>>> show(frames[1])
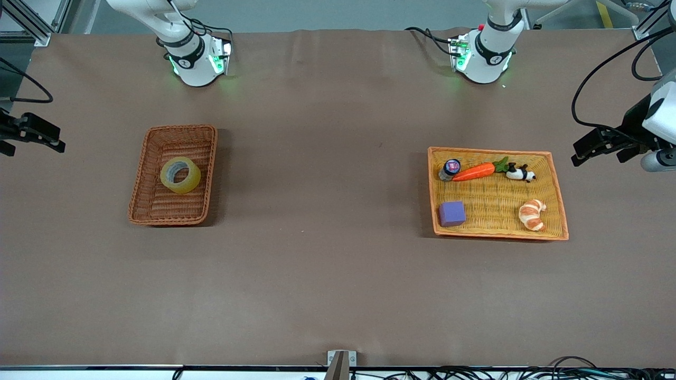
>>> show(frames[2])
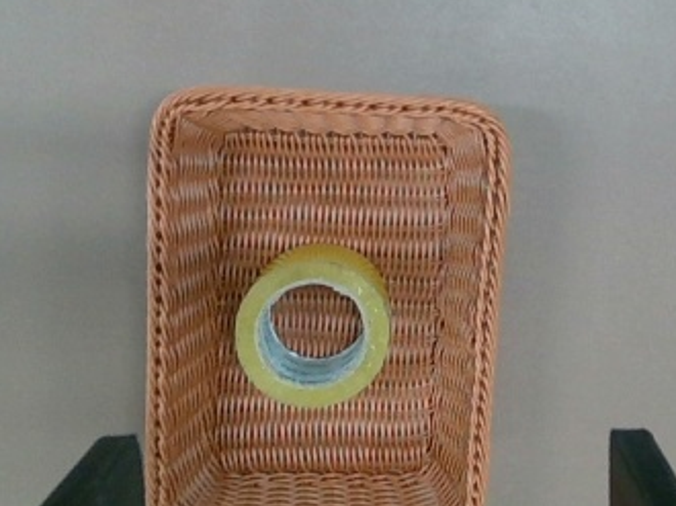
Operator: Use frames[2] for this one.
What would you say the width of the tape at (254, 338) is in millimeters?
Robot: 109
